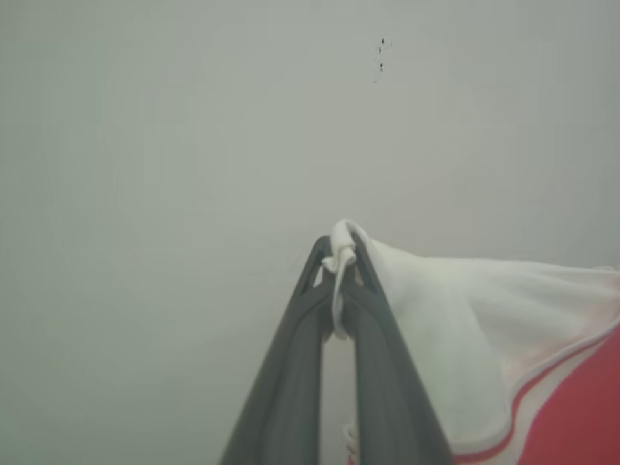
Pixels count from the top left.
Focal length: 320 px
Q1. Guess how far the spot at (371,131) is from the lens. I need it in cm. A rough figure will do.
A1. Around 45 cm

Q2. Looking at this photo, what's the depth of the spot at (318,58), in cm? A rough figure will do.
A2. Around 43 cm

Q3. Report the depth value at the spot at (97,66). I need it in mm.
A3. Around 401 mm

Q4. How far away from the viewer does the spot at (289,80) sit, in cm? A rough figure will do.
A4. Around 43 cm

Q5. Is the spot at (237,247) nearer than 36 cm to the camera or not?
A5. No

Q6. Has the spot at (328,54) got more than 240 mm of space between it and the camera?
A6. Yes

